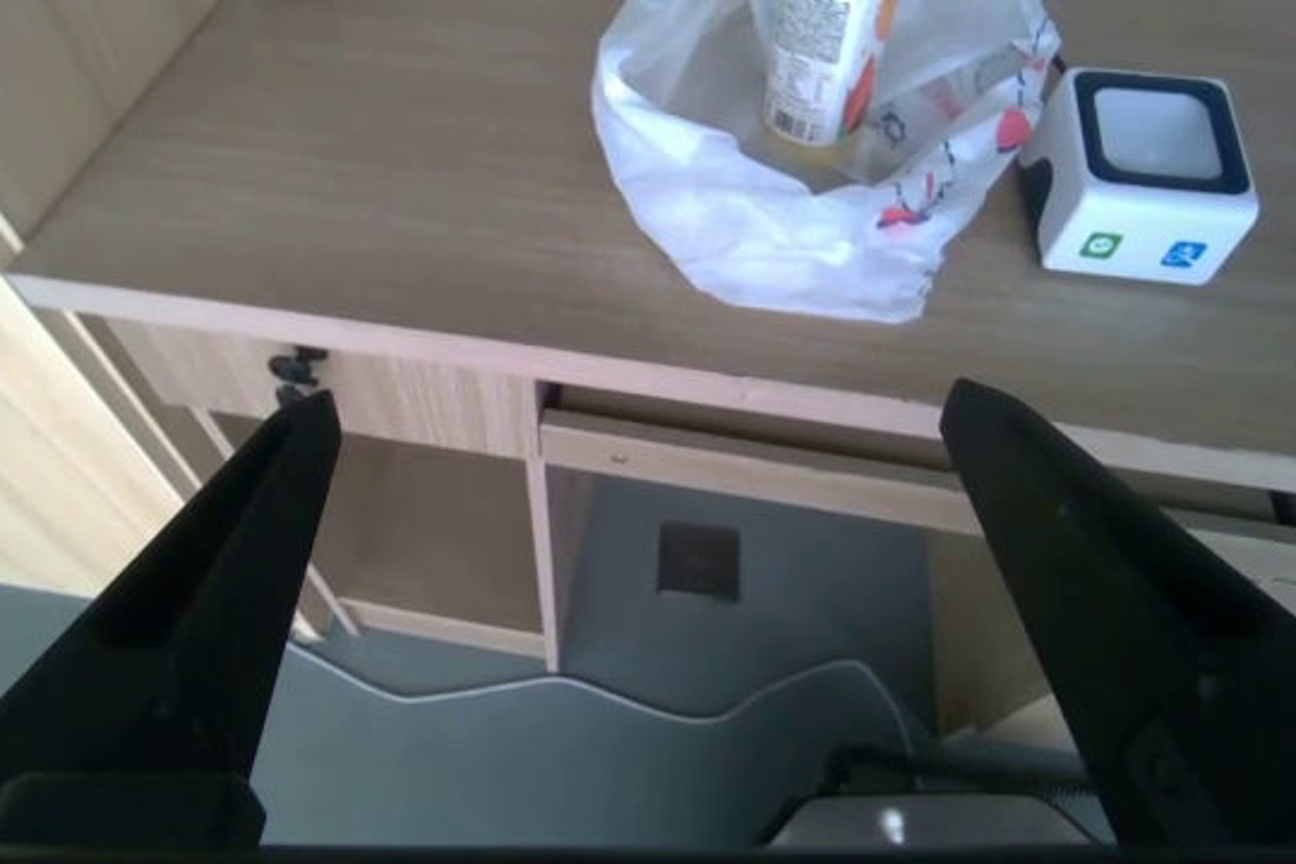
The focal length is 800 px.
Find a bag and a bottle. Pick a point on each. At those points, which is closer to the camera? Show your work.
Bag: at (786, 248), depth ≈ 41.2 cm
Bottle: at (817, 97), depth ≈ 49.3 cm
Comparison: 41.2 < 49.3
Closer to the camera: bag
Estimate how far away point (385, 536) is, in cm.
102.8
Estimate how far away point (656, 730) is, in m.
1.026
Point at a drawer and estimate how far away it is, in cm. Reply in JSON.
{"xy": [423, 404], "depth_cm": 53.8}
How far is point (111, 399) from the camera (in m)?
0.598
